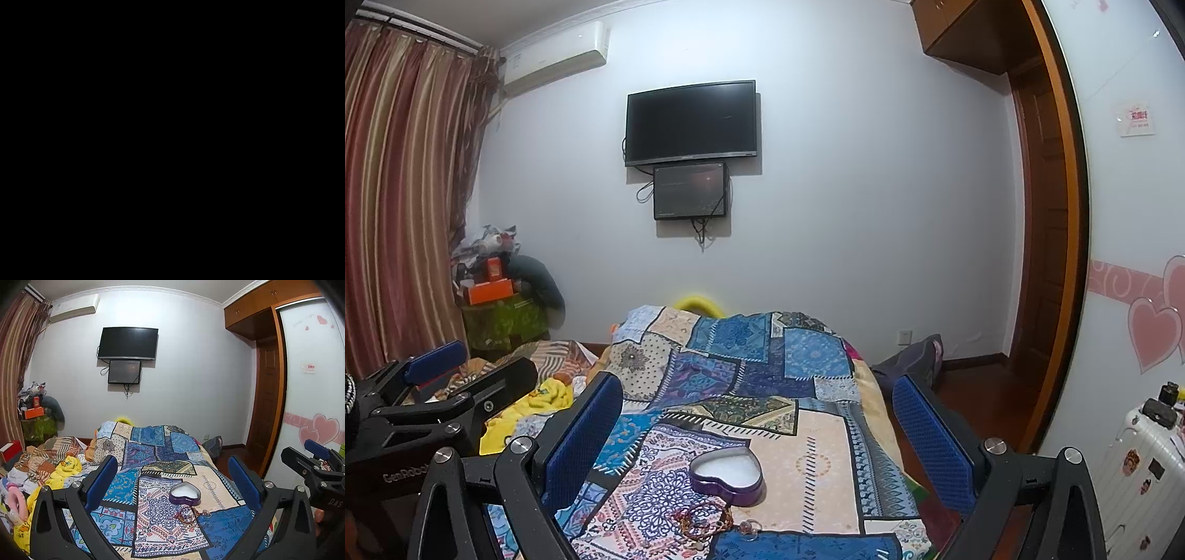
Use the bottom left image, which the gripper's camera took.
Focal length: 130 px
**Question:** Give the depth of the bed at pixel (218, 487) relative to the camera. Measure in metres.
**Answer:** 0.45

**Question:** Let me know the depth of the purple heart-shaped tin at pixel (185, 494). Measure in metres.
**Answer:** 0.38

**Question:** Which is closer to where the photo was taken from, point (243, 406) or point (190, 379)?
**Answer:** point (190, 379)

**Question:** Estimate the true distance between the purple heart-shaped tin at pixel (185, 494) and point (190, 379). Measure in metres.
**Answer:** 1.57

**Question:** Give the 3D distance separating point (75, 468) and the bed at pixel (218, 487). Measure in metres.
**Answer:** 0.73

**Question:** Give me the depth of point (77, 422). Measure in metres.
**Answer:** 1.47

